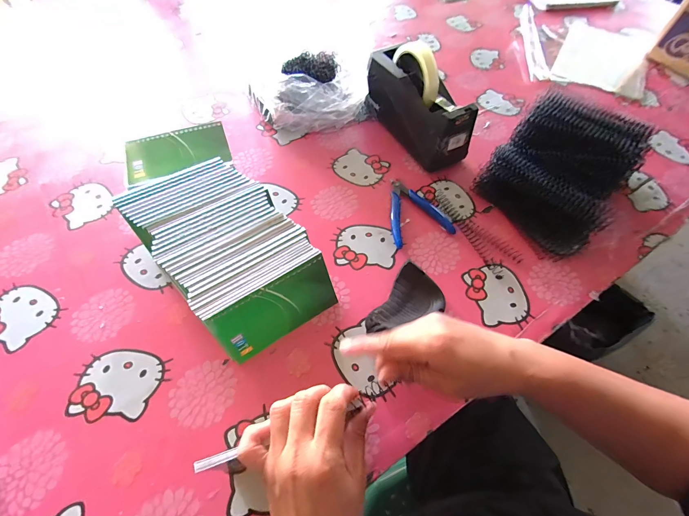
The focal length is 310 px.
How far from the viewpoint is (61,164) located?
0.481 metres

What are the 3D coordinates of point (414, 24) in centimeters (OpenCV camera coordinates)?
(16.6, -55.9, 74.1)

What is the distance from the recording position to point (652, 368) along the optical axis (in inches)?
46.33

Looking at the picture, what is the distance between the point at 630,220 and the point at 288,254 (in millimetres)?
473

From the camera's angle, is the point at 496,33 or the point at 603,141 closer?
the point at 603,141

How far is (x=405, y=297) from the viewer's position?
0.371 metres

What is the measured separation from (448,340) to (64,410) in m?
0.378

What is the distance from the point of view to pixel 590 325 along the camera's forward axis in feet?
3.577

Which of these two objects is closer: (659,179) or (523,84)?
(659,179)

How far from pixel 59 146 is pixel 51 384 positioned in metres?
0.390

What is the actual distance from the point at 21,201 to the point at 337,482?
564 millimetres

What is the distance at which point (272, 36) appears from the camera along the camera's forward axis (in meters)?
0.735

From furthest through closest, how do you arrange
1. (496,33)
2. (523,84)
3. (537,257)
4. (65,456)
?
1. (496,33)
2. (523,84)
3. (537,257)
4. (65,456)

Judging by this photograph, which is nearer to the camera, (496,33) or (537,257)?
(537,257)

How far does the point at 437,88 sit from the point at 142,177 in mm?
417

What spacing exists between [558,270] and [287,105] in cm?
45.4

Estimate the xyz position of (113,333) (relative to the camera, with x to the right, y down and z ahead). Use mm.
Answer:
(-263, 86, 354)

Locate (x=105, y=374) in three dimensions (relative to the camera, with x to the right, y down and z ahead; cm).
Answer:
(-25.5, 12.4, 32.9)

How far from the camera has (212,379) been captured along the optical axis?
0.331 m

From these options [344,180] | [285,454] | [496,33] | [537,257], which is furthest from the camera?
[496,33]

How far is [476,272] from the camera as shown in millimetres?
399

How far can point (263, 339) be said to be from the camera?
33.8 centimetres

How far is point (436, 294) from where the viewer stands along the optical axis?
1.199ft
